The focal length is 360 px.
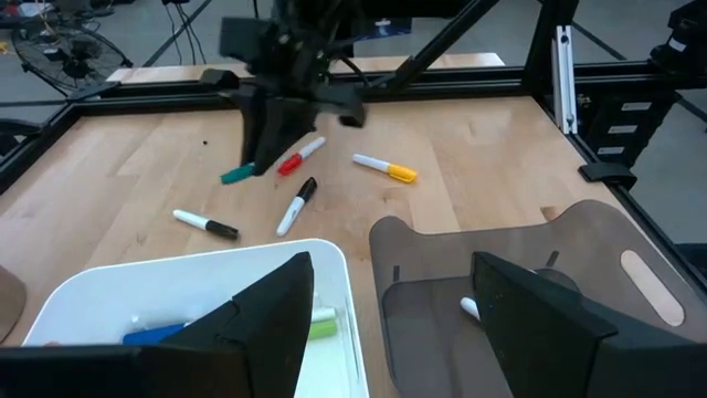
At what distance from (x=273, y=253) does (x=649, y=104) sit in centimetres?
64.5

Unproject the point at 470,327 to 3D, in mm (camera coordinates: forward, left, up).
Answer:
(290, -92, -102)

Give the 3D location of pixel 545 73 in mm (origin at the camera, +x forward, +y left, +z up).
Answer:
(533, -283, 194)

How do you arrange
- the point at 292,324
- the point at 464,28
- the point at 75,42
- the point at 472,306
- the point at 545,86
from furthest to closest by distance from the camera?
the point at 75,42
the point at 545,86
the point at 464,28
the point at 472,306
the point at 292,324

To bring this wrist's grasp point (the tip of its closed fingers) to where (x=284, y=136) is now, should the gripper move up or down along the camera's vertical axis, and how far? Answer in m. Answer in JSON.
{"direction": "up", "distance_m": 0.085}

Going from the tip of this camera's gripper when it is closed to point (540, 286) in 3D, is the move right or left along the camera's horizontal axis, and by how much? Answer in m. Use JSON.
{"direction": "right", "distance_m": 0.031}

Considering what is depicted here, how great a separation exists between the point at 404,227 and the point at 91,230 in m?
0.341

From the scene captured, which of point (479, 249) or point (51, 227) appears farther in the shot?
point (51, 227)

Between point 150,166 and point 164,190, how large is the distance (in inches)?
2.38

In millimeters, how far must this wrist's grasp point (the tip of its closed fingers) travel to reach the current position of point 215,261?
186

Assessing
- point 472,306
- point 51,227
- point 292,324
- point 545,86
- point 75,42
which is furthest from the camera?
point 75,42

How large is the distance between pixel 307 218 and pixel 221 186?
0.123 metres

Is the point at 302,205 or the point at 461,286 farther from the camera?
the point at 302,205

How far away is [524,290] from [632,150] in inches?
28.29

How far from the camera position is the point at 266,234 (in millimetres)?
372

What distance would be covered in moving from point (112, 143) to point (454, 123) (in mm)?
490

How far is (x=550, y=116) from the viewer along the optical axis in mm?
522

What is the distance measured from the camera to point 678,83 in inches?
21.85

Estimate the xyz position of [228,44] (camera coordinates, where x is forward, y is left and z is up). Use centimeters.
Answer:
(31.0, 11.2, 13.8)

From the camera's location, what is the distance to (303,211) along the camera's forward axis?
1.294 ft

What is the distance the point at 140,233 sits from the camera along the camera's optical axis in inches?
14.87

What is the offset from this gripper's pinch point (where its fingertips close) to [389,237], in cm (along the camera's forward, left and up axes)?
(16.8, -1.5, -0.8)

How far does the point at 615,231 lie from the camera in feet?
0.883

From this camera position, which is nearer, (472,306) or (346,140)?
(472,306)

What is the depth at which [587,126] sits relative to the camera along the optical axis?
598 millimetres

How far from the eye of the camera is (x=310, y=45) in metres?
0.331

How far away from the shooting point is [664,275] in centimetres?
24.2
